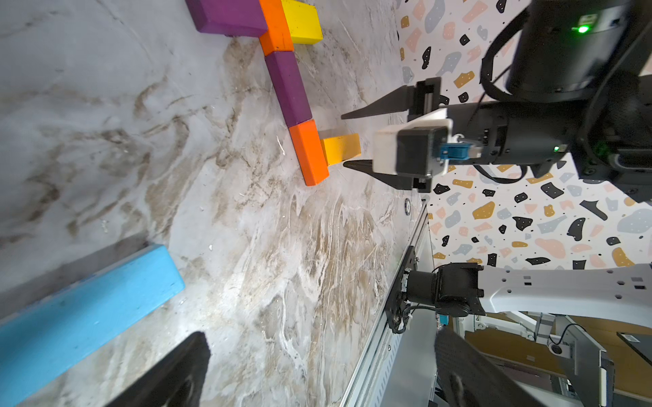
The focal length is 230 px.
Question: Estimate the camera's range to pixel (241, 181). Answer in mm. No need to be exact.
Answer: 187mm

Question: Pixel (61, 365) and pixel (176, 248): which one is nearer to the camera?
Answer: Pixel (61, 365)

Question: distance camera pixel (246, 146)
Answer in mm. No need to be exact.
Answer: 191mm

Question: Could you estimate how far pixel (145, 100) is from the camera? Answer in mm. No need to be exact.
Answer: 136mm

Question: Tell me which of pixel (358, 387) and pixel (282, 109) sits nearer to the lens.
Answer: Pixel (282, 109)

